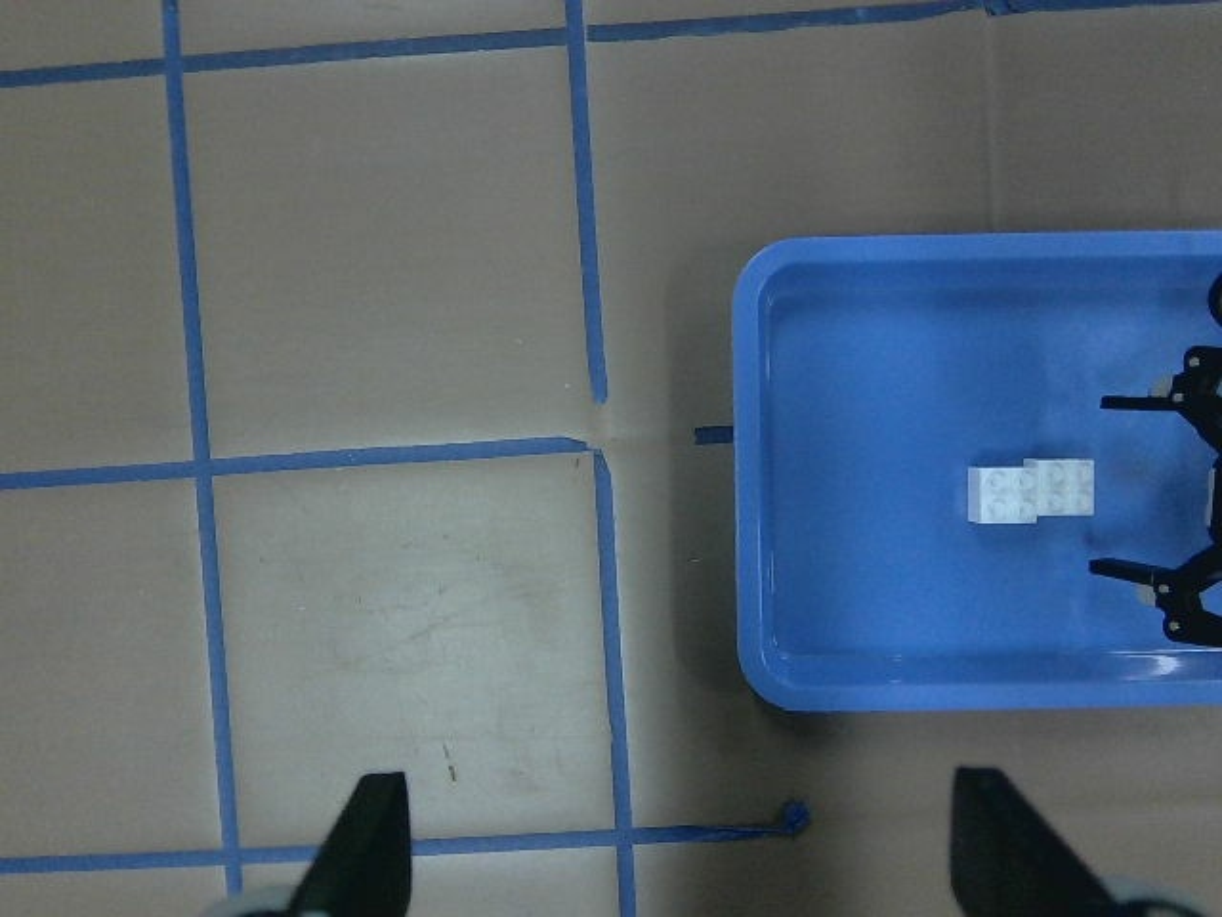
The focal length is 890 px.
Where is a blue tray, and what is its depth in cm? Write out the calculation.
Position in the image: (902, 362)
Opposite edges: (976, 236), (982, 708)
Span in pixels = √((982 - 976)² + (708 - 236)²) = 472 px
Real span ≈ 26.5 cm
Depth = focal length × real span / span in pixels = 890 × 26.5 / 472 = 50.0 cm
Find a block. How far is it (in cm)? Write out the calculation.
Position in the image: (999, 491)
Opposite edges: (969, 494), (1035, 494)
Span in pixels = 1035 - 969 = 66 px
Real span ≈ 3.6 cm
Depth = focal length × real span / span in pixels = 890 × 3.6 / 66 = 48.5 cm
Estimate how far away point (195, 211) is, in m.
0.529
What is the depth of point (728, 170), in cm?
52.3
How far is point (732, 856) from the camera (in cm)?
53.6
